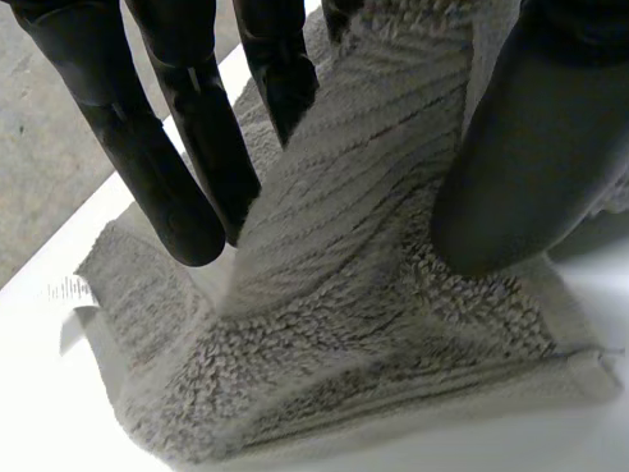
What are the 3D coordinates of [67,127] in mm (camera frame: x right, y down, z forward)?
(-284, -125, 595)

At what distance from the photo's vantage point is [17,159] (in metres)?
0.575

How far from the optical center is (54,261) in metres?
0.538

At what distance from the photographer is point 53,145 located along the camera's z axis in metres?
0.592

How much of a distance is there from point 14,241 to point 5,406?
0.887 ft

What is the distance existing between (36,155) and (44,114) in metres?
0.047

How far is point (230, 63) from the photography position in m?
0.627

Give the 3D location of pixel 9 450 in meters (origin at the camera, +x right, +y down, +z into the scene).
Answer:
(-0.197, 0.139, 0.325)

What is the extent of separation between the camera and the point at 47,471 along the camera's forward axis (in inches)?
11.19

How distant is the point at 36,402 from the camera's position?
1.140ft

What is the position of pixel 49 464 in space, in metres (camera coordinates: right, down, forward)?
(-0.152, 0.132, 0.288)

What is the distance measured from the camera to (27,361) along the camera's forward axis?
1.320ft

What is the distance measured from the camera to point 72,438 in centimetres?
29.3

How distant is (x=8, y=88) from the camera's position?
22.08 inches
